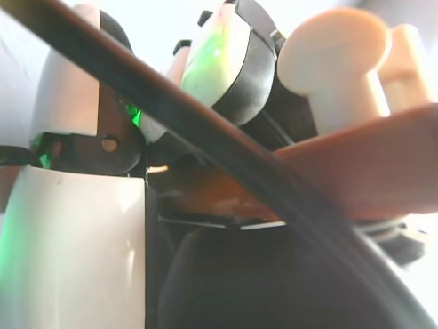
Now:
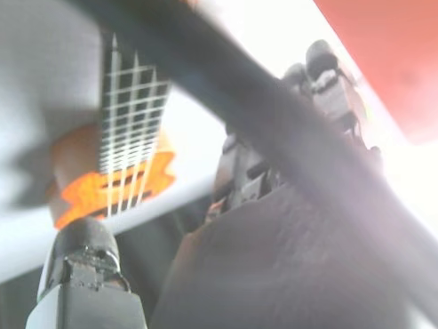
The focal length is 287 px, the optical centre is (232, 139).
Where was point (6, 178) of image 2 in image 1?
out of view
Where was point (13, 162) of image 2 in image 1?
out of view
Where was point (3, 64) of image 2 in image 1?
out of view
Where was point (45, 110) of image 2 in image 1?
out of view
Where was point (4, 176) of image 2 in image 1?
out of view
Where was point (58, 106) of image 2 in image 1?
out of view
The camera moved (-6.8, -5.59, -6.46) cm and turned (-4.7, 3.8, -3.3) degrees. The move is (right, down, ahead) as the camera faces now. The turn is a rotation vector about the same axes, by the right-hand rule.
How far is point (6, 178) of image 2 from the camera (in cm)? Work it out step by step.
In image 1: out of view, so can't triangulate
Estimated depth: about 20.8 cm
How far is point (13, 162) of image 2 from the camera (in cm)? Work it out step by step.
In image 1: out of view, so can't triangulate
Estimated depth: about 19.4 cm
